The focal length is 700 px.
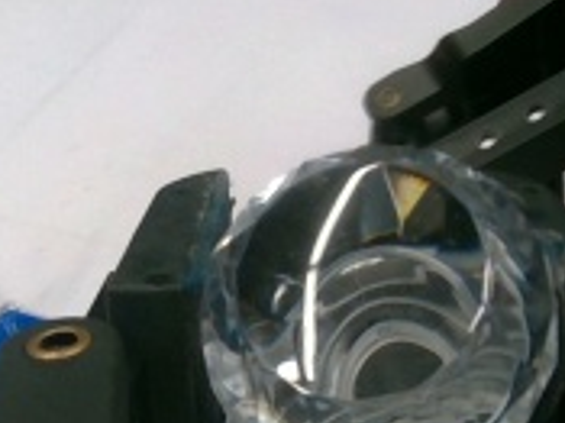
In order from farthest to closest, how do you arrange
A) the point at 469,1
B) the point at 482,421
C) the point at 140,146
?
1. the point at 469,1
2. the point at 140,146
3. the point at 482,421

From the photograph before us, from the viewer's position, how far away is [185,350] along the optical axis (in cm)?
8.1

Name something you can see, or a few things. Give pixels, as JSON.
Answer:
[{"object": "faceted clear lens", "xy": [389, 327]}]

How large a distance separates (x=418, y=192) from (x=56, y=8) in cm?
39.6

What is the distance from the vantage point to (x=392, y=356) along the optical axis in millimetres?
84

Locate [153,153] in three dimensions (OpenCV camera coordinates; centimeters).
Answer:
(-6.0, -2.6, 33.3)

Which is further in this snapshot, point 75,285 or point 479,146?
point 75,285

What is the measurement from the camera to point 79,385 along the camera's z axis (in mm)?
70

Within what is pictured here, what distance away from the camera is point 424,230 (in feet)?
0.285

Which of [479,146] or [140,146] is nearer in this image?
[479,146]

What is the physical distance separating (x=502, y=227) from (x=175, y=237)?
0.041 m

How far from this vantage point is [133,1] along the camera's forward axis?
44.1 centimetres

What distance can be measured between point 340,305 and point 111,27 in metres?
0.366

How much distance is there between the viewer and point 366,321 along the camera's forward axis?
85 mm

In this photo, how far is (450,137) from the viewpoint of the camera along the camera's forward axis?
5.44 inches

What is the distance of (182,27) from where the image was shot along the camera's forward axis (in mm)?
417

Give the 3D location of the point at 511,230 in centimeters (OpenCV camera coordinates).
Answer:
(2.8, 0.2, 8.5)

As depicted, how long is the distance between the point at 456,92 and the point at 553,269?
6.7 centimetres
